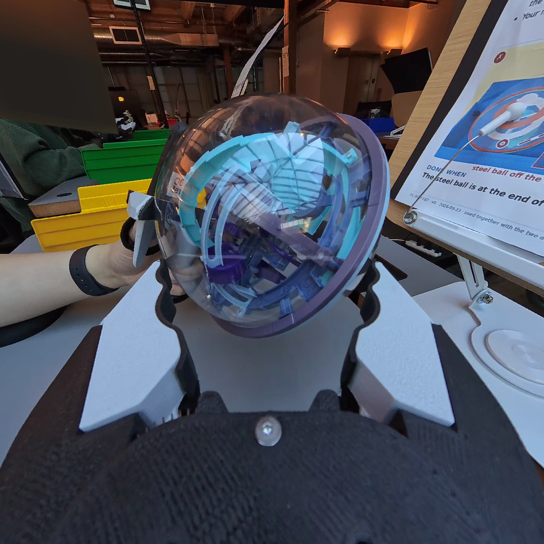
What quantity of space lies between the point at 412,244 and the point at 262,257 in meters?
1.915

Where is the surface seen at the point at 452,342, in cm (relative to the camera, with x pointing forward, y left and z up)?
(7.5, -5.9, -2.3)

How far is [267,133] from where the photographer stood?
11.9 cm

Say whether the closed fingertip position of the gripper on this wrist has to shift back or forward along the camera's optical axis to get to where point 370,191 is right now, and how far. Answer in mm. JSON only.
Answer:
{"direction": "back", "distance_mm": 45}

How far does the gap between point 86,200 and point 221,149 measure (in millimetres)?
602

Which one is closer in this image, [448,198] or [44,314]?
[448,198]

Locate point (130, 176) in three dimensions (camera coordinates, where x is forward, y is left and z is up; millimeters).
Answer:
(678, 421, 284)

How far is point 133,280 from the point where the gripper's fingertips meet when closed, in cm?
18.2

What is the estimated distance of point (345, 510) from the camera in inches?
1.57

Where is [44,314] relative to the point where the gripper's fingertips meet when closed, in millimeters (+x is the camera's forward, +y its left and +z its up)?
(163, 314, -73)

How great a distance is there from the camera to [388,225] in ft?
6.811

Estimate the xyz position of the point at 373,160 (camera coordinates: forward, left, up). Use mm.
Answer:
(112, -50, 55)

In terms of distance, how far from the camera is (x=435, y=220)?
0.187 m

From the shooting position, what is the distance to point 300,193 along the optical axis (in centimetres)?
11.4

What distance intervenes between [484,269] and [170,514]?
200.5 centimetres

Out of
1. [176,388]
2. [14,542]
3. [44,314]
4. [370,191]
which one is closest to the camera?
[14,542]

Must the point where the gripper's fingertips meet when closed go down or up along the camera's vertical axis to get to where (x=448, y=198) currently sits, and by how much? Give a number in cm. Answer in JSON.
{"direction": "up", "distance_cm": 4.8}

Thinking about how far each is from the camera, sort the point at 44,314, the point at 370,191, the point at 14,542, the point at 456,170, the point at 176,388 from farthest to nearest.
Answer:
the point at 44,314 > the point at 456,170 > the point at 370,191 > the point at 176,388 > the point at 14,542

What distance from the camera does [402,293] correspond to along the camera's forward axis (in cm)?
9.7

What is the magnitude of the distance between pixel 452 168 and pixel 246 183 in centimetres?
18.5

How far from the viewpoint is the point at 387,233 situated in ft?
6.498

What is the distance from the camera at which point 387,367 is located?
0.068m

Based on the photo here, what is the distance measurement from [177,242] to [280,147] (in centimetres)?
7.6

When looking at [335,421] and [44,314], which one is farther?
[44,314]

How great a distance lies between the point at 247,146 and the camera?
119mm

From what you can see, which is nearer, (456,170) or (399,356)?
(399,356)

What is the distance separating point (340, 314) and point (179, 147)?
0.258 metres
